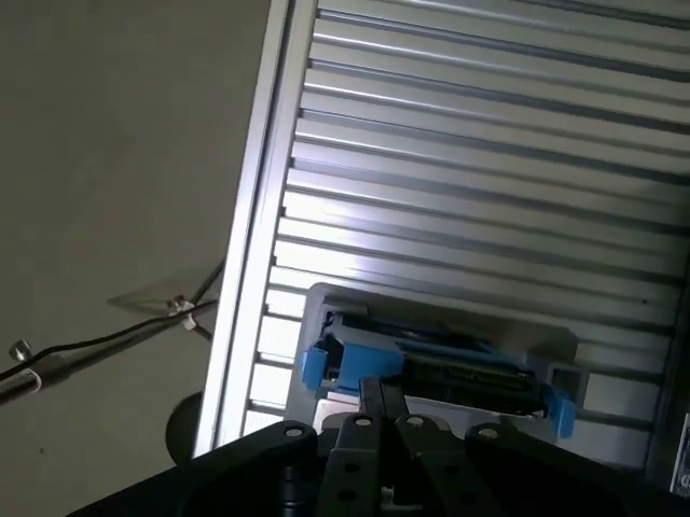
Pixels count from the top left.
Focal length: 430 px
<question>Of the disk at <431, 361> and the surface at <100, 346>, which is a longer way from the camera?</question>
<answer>The surface at <100, 346>.</answer>
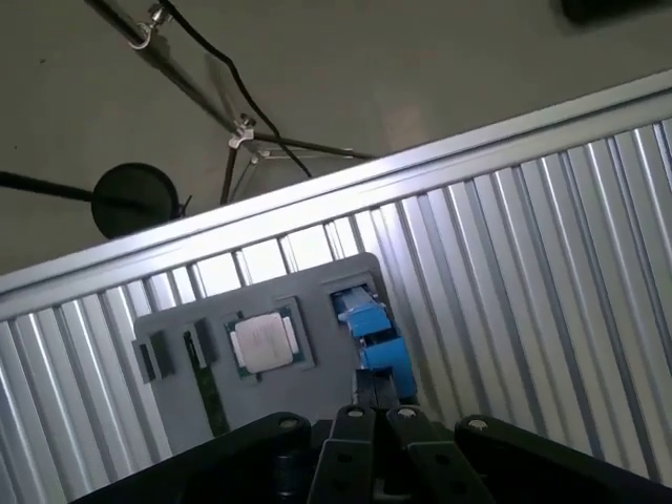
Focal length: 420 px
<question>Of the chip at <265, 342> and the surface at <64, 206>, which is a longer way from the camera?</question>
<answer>The surface at <64, 206>.</answer>
